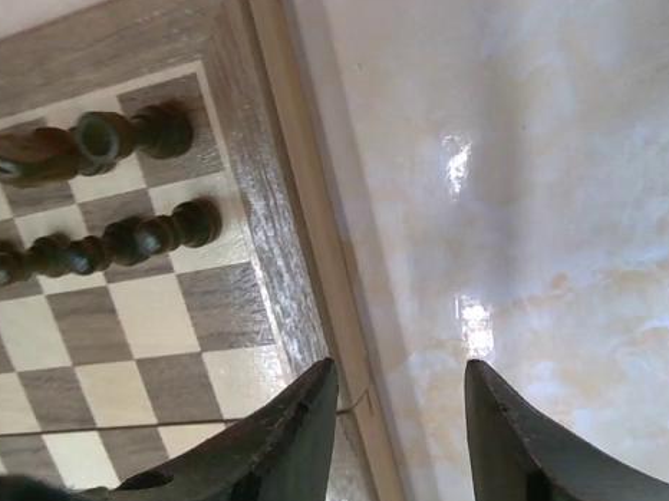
In a horizontally flipped print of this photo, which half, right or left, should you tell a friend to check for the dark pawn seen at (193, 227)?
right
Which border of the image, right or left, is nearer to the board seen at (96, 375)?
left
